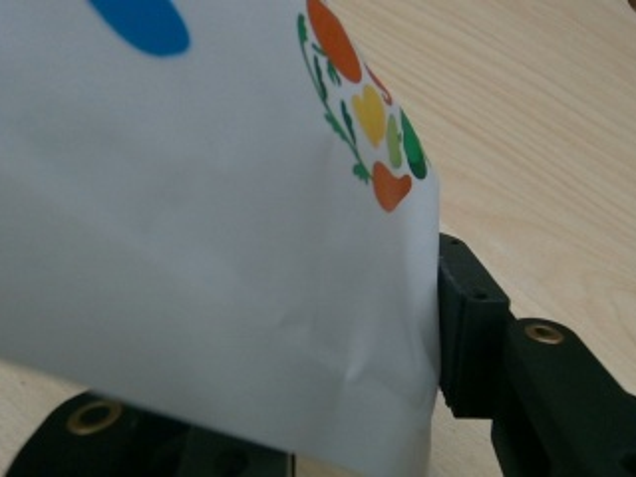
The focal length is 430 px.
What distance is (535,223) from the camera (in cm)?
19.0

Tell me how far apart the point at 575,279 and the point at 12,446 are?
0.680 feet

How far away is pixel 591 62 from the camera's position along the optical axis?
25.6cm

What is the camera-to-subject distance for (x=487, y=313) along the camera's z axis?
0.246 ft

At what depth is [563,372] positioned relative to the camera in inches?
2.38

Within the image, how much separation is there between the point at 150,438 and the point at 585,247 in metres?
0.194

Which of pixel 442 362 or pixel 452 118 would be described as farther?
pixel 452 118

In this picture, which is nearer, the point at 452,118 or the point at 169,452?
the point at 169,452

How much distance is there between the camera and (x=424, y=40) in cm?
23.7

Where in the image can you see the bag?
[165, 221]

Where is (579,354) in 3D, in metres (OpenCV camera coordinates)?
(0.040, 0.018, 0.064)

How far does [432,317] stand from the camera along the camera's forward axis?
8.6 centimetres

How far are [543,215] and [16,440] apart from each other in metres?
0.211

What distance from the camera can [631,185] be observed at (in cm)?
21.2

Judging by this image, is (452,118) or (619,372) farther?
(452,118)

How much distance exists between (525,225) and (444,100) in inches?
3.01

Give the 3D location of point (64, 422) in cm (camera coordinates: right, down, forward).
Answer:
(-3.4, 2.5, 5.9)

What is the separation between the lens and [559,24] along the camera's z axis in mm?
269
